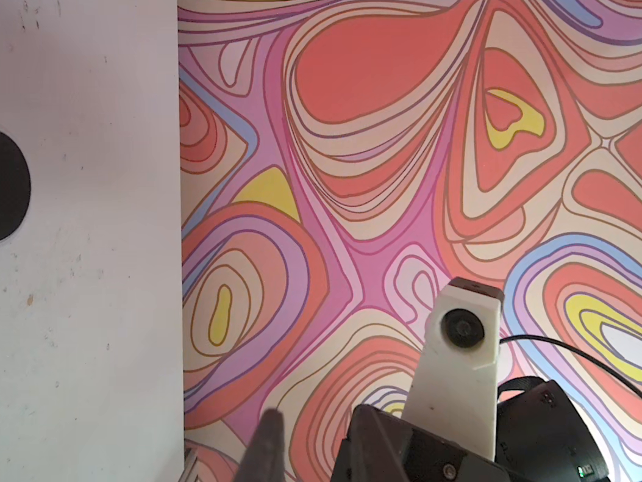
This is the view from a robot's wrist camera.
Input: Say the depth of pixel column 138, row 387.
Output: 48.7 cm
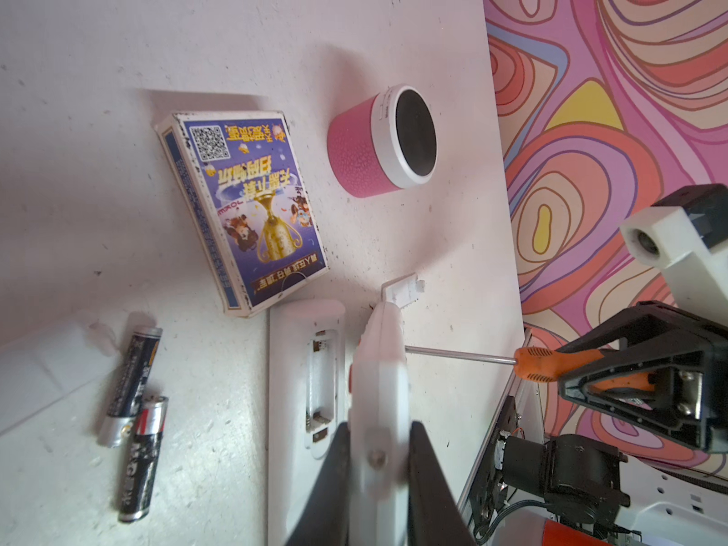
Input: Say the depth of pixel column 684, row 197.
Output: 18.1 cm
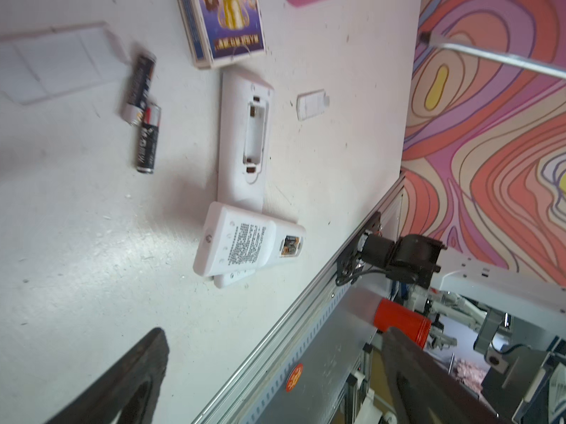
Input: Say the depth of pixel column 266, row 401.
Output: 37.8 cm
